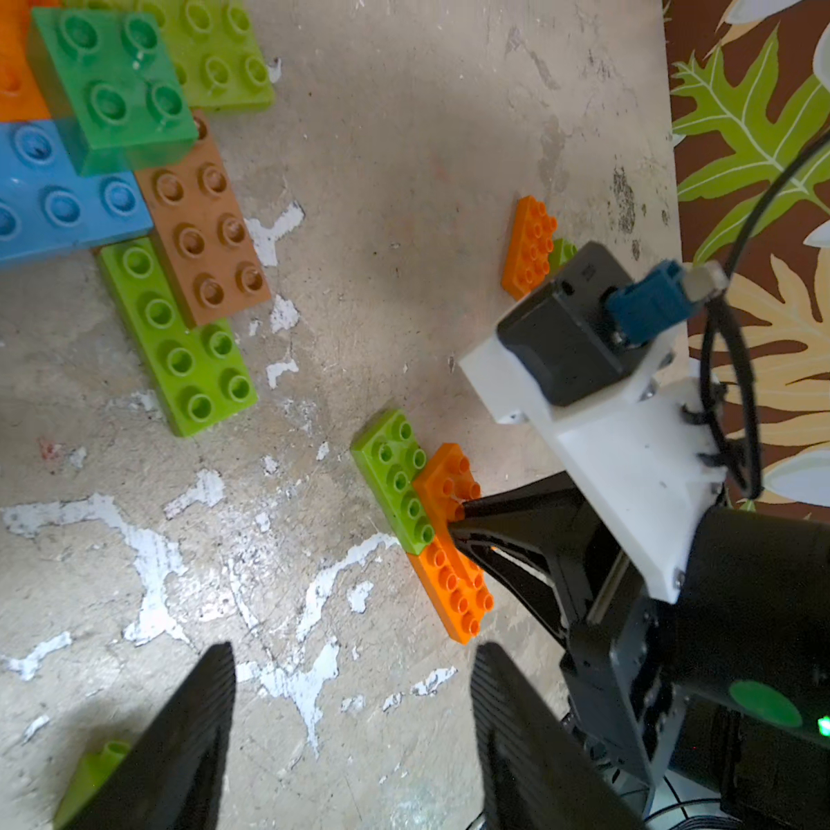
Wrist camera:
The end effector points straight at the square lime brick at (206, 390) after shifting 5cm left and 2cm up.
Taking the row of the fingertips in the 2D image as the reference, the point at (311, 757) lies below it.
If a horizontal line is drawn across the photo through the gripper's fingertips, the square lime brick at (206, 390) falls above it.
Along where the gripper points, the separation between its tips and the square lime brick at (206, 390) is 9cm.
